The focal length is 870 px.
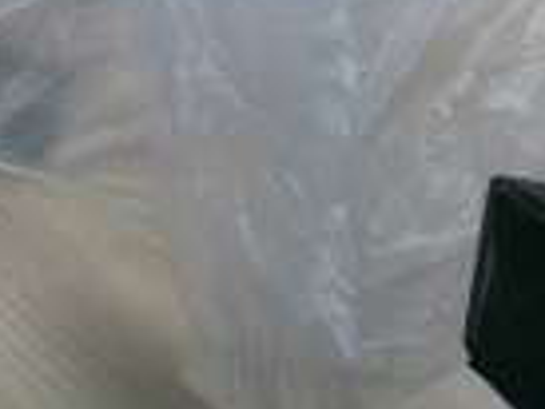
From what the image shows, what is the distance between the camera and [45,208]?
16.1cm

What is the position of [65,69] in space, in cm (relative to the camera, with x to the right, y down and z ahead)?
(-3.7, -2.5, 15.2)

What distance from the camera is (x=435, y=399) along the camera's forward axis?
0.17 meters

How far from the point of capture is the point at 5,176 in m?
0.16

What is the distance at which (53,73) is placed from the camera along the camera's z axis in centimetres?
15.2

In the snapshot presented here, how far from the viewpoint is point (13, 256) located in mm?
157

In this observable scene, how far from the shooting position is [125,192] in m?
0.16

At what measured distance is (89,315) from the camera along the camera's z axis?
15.8 cm

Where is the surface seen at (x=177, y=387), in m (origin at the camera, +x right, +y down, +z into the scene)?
(-0.018, 0.033, 0.159)

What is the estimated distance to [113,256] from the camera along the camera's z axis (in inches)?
6.37

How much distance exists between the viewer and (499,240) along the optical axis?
0.10 meters
